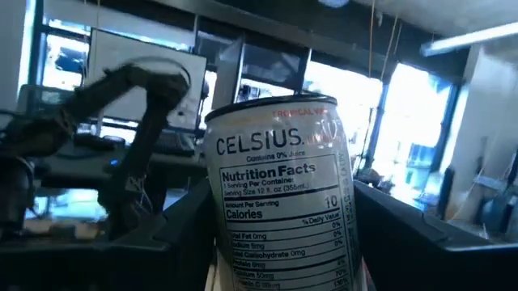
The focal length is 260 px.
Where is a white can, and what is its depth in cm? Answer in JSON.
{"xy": [276, 140], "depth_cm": 8.0}
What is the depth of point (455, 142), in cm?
340.9
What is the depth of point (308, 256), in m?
0.078
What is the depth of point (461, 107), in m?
3.392
